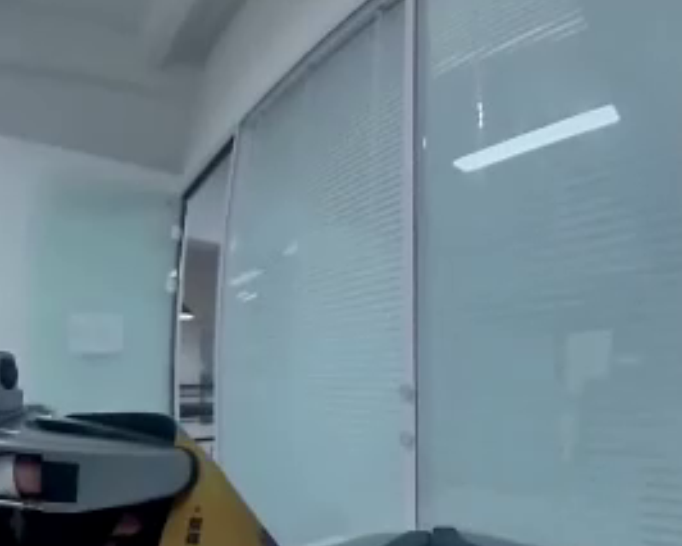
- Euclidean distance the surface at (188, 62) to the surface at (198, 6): 0.58 m
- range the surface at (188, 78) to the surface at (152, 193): 1.01 m
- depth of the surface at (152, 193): 2.46 m
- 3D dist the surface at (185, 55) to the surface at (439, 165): 2.79 m
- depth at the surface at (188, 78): 2.84 m
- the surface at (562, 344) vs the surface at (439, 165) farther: The surface at (439, 165)
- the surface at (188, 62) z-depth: 2.85 m
